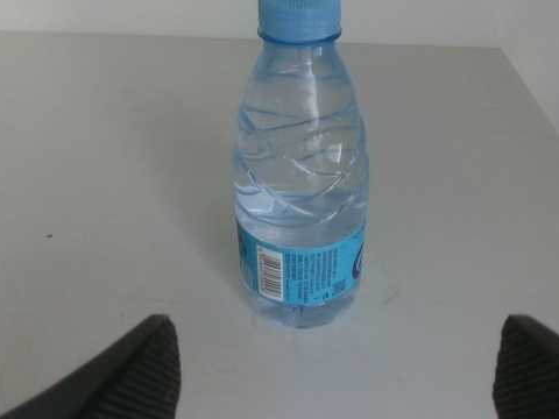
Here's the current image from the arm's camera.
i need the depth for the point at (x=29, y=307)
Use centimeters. About 29.9 centimeters.
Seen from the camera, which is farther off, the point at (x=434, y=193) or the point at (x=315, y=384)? The point at (x=434, y=193).
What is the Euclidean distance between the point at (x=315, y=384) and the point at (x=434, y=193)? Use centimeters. About 18.2 centimeters.
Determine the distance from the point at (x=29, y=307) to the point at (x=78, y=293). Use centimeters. About 2.5 centimeters.
